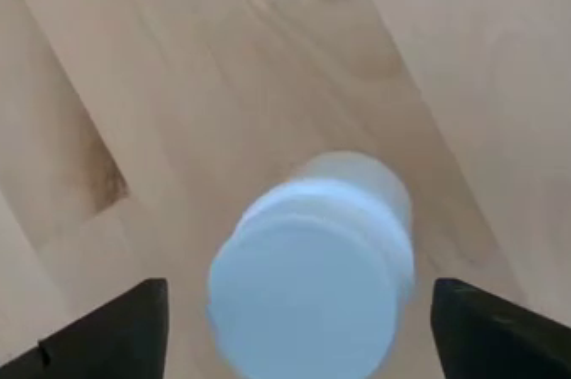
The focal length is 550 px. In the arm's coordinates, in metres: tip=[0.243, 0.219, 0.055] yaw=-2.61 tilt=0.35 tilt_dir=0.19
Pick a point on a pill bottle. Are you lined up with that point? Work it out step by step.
Pill bottle: at (314, 293)
Spot straight below the gripper: (297, 298)
Offset right in the picture ~ 0.005 m
Offset up in the picture ~ 0.007 m
Picture right, in the arm's axes = (cos(yaw), sin(yaw)) = (cos(-2.61), sin(-2.61)) = (-0.862, -0.507)
Picture up, in the arm's axes = (-sin(yaw), cos(yaw)) = (0.507, -0.862)
Move = offset right * picture right + offset up * picture up = 0.005 * (-0.862, -0.507) + 0.007 * (0.507, -0.862) = (-0.001, -0.009) m
Goal = tip + move = (0.243, 0.219) + (-0.001, -0.009) = (0.242, 0.210) m
Length of the move = sqrt((-0.001)**2 + (-0.009)**2) = 0.009 m
Lined up (within 0.02 m)? 0.009 < 0.02, so yes
